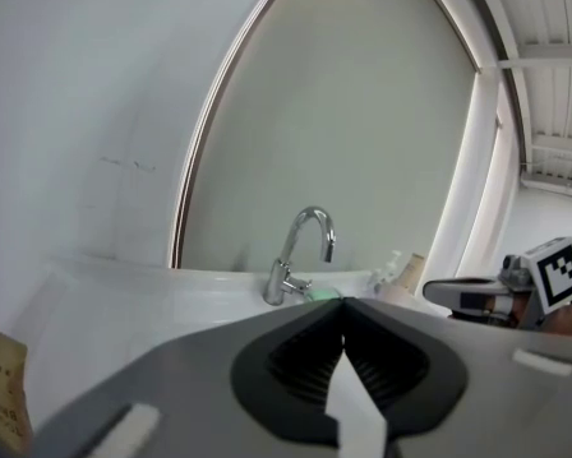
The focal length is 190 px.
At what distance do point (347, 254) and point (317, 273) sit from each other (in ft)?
0.96

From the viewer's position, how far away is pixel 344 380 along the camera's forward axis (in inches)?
12.46

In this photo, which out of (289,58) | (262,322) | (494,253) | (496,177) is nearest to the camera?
(262,322)

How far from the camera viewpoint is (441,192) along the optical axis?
1010mm

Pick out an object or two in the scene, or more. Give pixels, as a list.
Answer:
- pack [1,401]

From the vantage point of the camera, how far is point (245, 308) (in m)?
0.43

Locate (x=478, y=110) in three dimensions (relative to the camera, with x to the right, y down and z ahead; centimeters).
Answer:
(147.5, -93.8, 84.5)

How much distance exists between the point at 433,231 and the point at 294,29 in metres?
1.43

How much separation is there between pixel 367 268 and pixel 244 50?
3.313ft

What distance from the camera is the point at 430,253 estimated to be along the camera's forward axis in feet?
3.91

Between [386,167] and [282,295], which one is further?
[386,167]

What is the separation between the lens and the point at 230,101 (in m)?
0.47

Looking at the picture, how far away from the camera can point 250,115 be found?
497 mm

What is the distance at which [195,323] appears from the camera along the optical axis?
35.5cm

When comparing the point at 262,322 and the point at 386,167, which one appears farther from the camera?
the point at 386,167

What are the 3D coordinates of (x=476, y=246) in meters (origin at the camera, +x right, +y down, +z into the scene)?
(2.093, 0.276, 1.485)

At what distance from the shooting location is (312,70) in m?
0.49

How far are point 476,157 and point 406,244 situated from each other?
2.988ft
